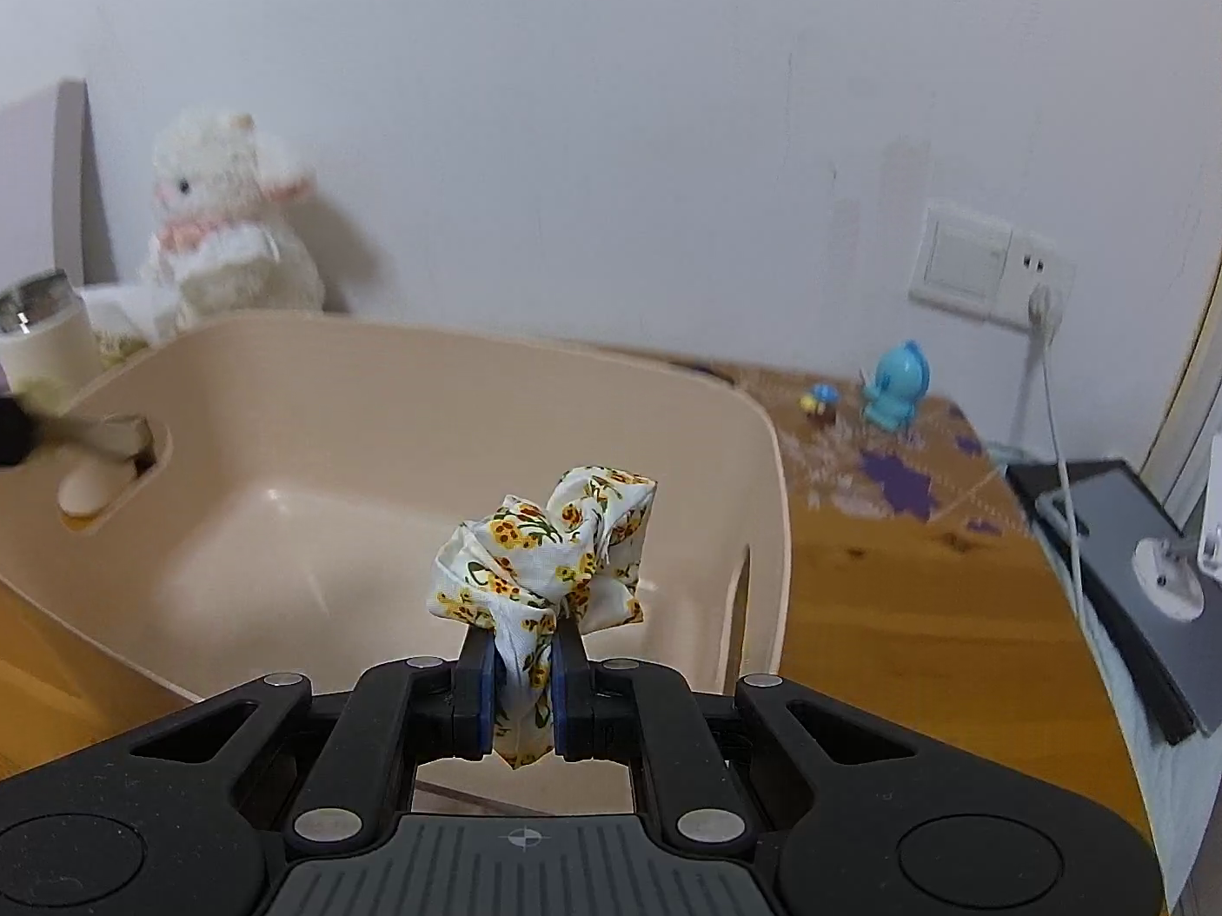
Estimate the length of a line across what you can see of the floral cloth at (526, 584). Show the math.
Actual size ~ 3.7 cm
Endpoints: (454, 534), (593, 631)
Size in the image = sqrt((593 - 454)**2 + (631 - 534)**2) = 169 px
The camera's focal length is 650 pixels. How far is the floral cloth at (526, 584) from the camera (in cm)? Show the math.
Distance from the camera = focal length * actual size / size in the image = 650 * 3.7 / 169 = 14.2 cm
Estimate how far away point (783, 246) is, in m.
0.472
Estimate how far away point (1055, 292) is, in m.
0.420
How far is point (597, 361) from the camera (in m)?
0.277
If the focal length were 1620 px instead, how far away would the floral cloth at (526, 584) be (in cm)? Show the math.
Distance from the camera = focal length * actual size / size in the image = 1620 * 3.7 / 169 = 35.5 cm
